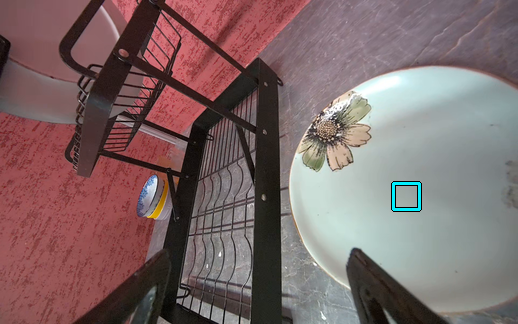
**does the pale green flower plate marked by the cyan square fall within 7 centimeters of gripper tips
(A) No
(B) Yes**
A

